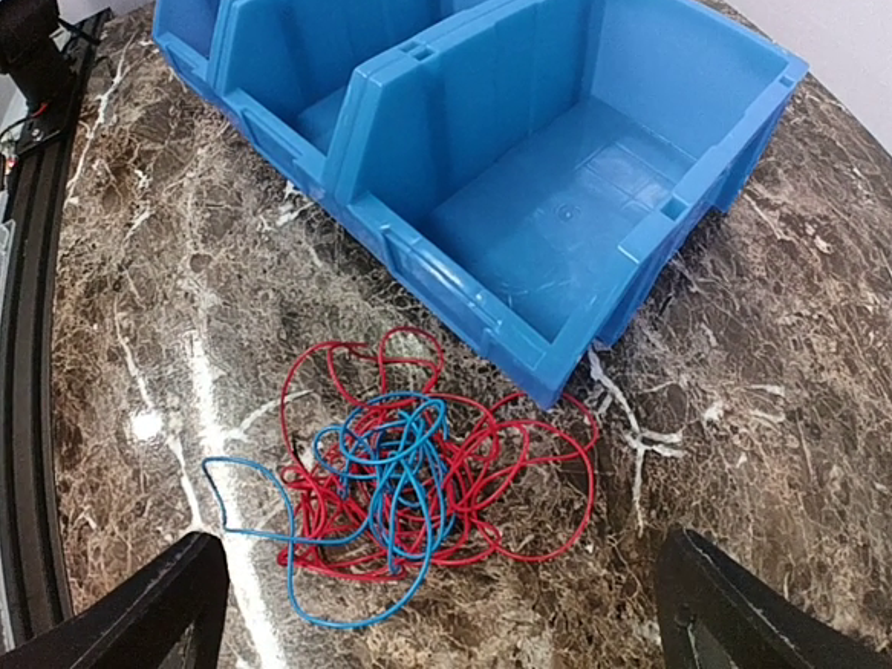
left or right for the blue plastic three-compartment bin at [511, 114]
Right.
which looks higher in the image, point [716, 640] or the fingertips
The fingertips.
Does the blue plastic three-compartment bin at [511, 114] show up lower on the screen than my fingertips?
No.
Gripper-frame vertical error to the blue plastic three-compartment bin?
Up: 59 millimeters.
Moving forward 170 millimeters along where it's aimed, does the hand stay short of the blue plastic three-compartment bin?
Yes.
